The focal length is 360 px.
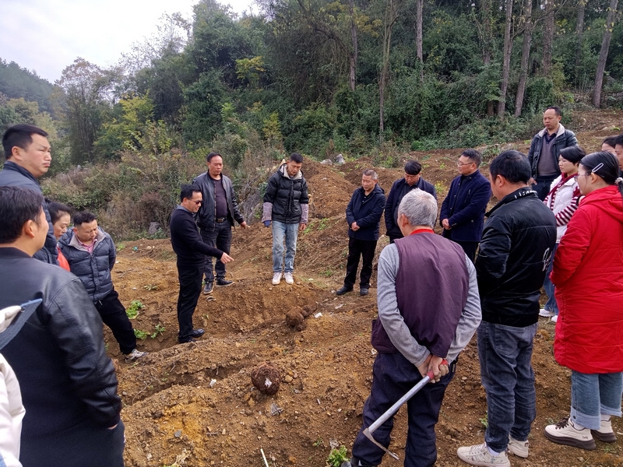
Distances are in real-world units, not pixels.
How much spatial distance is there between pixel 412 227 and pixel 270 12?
24.8 meters

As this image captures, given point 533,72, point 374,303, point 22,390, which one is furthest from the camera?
point 533,72

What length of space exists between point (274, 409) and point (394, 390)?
125 cm

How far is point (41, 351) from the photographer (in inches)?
61.6

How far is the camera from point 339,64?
67.5ft

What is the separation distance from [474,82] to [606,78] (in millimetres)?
5777

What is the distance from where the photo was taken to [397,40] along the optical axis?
21.0 metres

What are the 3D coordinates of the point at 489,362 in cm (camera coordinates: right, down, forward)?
(114, 83, 234)

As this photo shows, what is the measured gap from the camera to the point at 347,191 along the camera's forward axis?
1086 centimetres

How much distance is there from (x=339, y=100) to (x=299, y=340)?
18.4 meters

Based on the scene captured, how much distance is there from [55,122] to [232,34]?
3057cm

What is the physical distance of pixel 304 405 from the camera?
294 centimetres

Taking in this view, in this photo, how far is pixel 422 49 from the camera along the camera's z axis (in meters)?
19.7

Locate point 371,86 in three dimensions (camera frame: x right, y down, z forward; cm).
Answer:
(327, -810, 2003)

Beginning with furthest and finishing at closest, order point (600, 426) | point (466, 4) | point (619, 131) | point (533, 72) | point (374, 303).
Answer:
point (466, 4)
point (533, 72)
point (619, 131)
point (374, 303)
point (600, 426)

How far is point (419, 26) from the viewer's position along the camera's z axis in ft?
60.1

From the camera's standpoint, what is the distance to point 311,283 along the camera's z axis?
6.07 m

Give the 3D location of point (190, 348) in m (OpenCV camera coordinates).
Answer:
(-1.36, 1.29, 4.11)

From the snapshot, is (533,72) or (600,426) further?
(533,72)

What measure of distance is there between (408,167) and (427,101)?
1449 cm

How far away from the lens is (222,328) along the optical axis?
5.04 meters

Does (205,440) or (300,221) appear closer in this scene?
(205,440)
